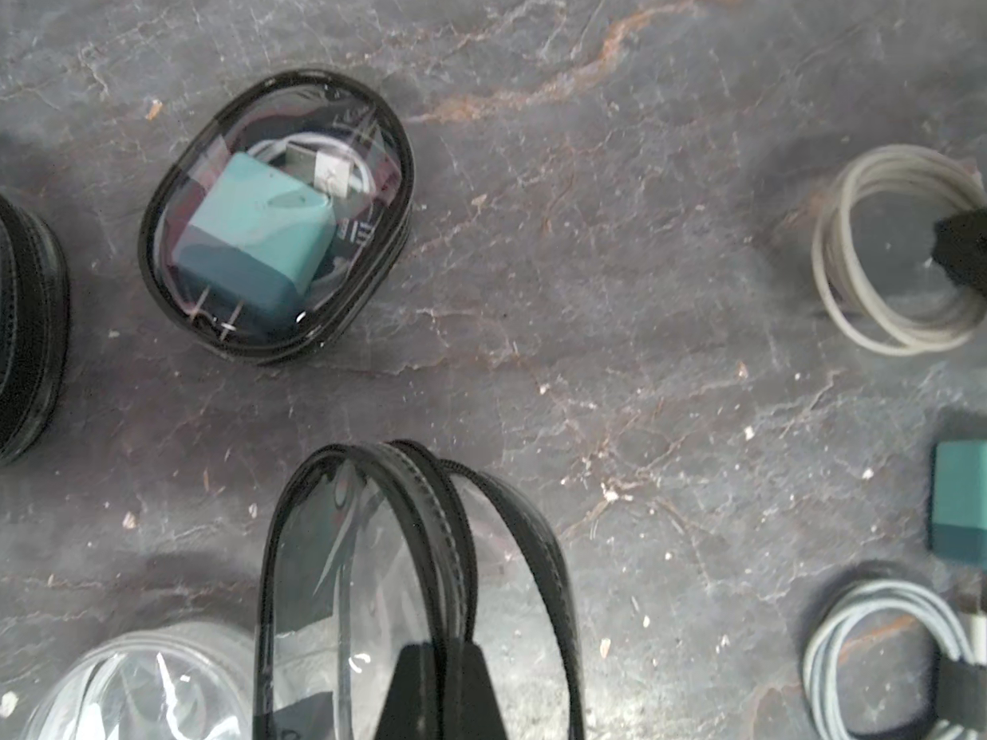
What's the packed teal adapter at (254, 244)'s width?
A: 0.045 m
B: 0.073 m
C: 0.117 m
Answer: A
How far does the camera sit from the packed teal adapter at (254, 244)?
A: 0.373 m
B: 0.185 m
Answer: B
